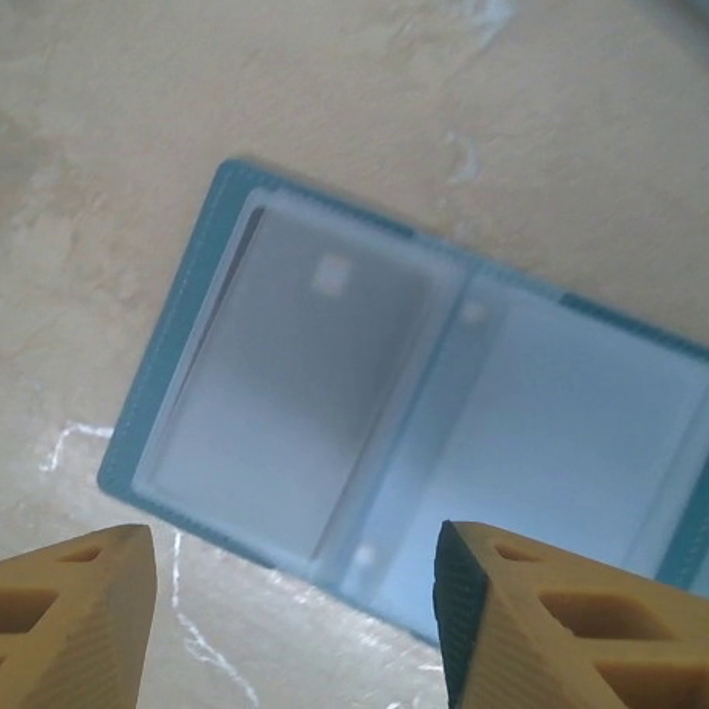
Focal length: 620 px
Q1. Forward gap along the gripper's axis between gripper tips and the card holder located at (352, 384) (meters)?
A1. 0.079 m from the fingertips.

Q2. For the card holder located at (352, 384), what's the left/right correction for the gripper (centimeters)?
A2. Probably 1.4 cm to the right.

